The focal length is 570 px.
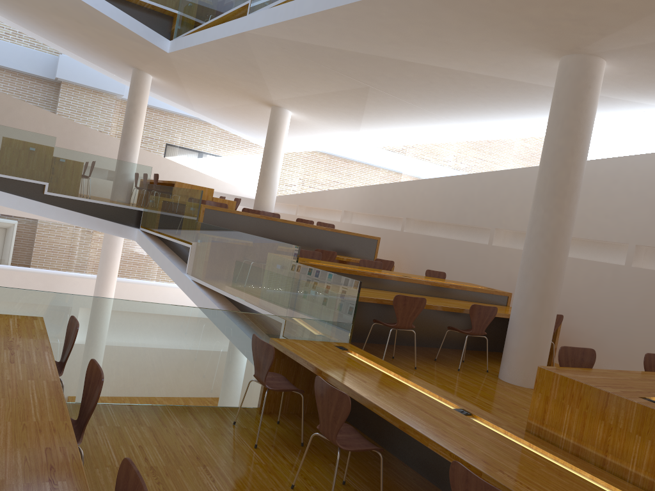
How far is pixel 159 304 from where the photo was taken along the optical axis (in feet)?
13.8

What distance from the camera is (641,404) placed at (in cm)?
273

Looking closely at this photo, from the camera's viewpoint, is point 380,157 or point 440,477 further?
point 380,157

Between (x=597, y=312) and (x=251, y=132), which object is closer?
(x=597, y=312)

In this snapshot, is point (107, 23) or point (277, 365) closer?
point (277, 365)

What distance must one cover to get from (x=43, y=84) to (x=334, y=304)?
11.5m

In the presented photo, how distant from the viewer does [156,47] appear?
10117 millimetres

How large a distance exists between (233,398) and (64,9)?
28.9 ft

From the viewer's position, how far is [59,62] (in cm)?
1344

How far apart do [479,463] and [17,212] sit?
13.3m

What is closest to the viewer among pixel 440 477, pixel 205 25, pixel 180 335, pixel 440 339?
pixel 440 477

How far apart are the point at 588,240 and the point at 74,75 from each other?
12.0 meters

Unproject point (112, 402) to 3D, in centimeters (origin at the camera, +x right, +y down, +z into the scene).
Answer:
(-156, 114, 412)

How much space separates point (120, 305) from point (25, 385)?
1.56 meters

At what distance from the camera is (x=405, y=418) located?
307 centimetres

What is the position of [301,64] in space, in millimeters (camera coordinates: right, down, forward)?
(-379, -2642, 8292)

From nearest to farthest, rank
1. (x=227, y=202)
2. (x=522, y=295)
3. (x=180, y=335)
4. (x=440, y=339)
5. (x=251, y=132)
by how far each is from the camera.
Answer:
1. (x=180, y=335)
2. (x=522, y=295)
3. (x=440, y=339)
4. (x=227, y=202)
5. (x=251, y=132)

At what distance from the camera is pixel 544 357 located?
5.53 meters

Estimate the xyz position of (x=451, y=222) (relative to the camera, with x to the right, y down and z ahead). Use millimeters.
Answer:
(2055, -386, 9371)

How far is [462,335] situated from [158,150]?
414 inches

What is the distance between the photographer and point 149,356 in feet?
13.8

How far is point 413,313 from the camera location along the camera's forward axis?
5354 millimetres

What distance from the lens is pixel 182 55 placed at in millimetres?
9949
